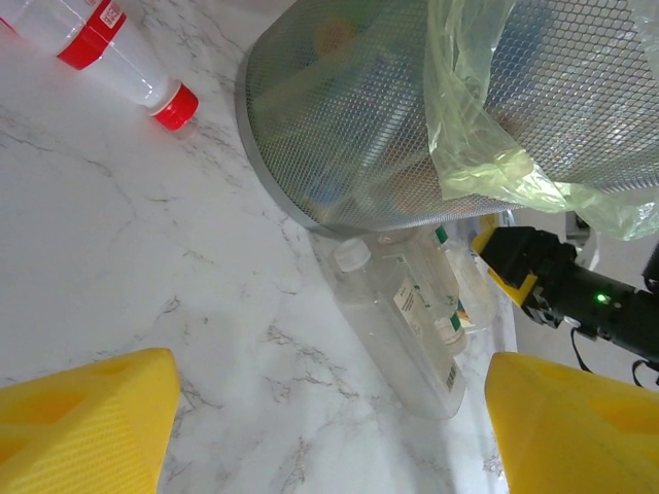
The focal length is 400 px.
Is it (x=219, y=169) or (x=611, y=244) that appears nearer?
(x=219, y=169)

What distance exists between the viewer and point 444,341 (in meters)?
0.43

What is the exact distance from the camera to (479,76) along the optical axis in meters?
0.19

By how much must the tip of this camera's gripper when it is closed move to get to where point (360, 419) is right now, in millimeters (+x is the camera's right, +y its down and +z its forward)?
(30, 134, 282)

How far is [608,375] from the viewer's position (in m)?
0.66

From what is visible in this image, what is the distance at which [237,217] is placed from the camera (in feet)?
1.03

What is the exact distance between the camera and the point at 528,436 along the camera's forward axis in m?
0.08

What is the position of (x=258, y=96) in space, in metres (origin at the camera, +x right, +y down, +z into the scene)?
(-0.054, -0.117, 0.315)

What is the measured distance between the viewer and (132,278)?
0.815 feet

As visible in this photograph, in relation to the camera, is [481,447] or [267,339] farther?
[481,447]

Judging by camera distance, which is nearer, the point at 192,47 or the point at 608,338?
the point at 192,47

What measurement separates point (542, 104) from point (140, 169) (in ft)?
0.78

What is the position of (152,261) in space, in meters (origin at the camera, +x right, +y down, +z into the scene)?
(-0.113, 0.011, 0.259)

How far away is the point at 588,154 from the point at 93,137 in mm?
280

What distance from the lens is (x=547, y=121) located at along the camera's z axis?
196mm

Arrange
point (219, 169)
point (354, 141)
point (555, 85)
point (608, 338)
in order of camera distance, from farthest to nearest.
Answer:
point (608, 338)
point (219, 169)
point (354, 141)
point (555, 85)

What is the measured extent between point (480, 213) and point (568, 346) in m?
0.57

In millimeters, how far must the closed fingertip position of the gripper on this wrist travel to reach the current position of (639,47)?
163

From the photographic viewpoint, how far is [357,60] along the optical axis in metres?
0.25

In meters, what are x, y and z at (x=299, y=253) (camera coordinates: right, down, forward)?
(-0.026, 0.007, 0.357)

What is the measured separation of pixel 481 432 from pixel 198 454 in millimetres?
432

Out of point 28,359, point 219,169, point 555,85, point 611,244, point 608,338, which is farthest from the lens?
point 611,244

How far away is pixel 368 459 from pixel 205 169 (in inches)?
11.67

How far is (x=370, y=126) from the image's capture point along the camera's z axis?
26.2 centimetres

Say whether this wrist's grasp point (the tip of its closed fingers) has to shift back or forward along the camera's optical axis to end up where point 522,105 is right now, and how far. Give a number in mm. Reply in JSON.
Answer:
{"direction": "forward", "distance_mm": 99}

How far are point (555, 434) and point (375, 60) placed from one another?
0.23 m

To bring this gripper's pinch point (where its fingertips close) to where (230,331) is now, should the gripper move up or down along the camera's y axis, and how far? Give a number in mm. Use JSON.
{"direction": "down", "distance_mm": 33}
